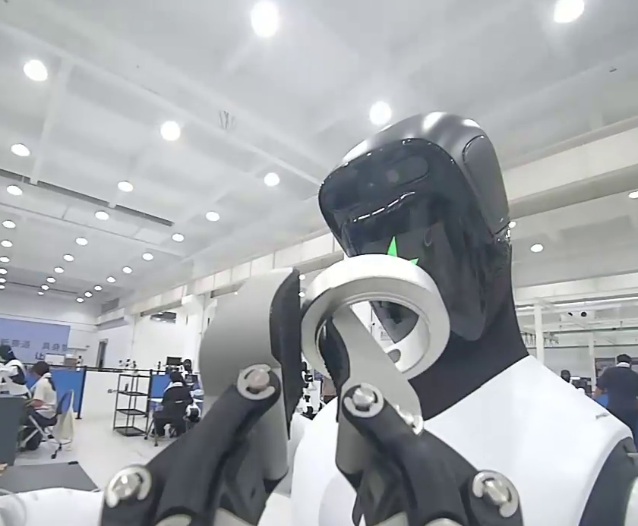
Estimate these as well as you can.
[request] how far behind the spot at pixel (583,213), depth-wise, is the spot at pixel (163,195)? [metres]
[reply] 0.95 m
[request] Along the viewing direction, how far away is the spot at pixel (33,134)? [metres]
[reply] 5.33 m
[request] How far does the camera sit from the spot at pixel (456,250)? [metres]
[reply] 0.33 m
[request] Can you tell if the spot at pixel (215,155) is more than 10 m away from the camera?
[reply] no
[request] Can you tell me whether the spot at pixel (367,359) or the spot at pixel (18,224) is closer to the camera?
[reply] the spot at pixel (367,359)
